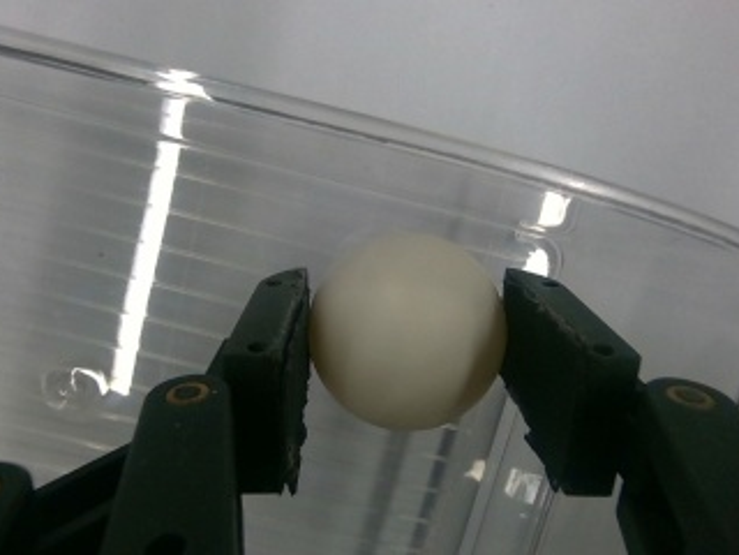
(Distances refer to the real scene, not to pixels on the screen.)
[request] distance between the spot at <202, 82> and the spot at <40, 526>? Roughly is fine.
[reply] ~12 cm
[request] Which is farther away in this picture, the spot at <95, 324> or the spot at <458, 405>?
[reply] The spot at <95, 324>, by depth.
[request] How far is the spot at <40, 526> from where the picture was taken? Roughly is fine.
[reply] 6 cm.
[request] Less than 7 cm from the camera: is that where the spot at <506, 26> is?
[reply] No.
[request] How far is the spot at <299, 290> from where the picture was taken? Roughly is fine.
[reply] Looks like 10 cm.
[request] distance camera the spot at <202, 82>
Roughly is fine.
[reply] Around 14 cm.
